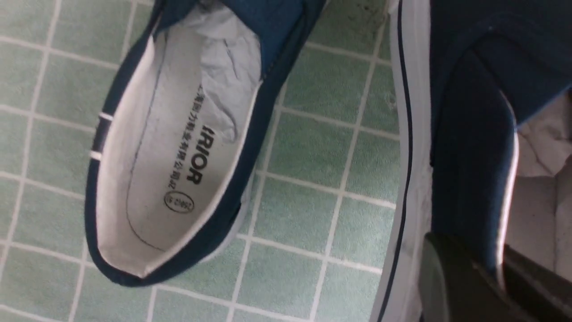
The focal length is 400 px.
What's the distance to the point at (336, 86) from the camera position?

24.3cm

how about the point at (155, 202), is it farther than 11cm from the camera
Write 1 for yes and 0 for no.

1

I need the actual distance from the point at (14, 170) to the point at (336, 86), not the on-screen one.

20.6cm

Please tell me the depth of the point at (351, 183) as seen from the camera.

24.5cm

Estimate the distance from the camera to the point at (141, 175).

23.0cm

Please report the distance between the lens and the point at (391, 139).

24.4cm

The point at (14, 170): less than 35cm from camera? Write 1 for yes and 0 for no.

1

